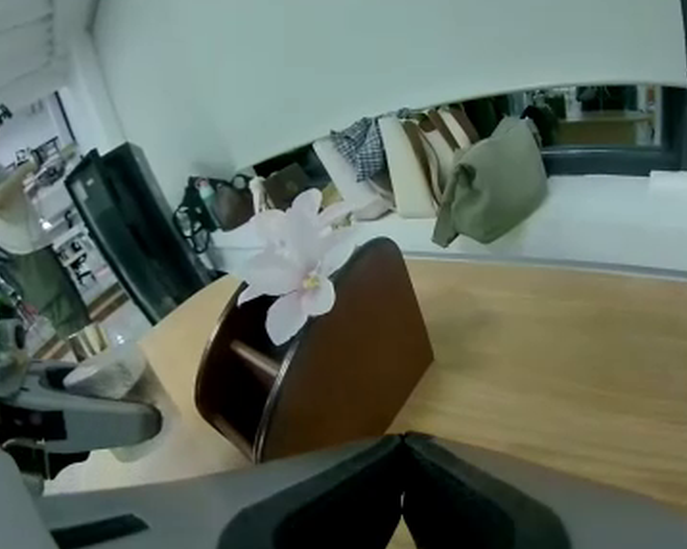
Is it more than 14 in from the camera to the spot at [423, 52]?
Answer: yes
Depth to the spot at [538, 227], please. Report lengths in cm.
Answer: 49.3
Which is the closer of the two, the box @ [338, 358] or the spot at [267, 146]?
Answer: box @ [338, 358]
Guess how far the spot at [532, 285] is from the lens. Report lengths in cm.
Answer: 25.3
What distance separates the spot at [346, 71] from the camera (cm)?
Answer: 78.2
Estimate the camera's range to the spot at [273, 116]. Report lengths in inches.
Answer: 42.5
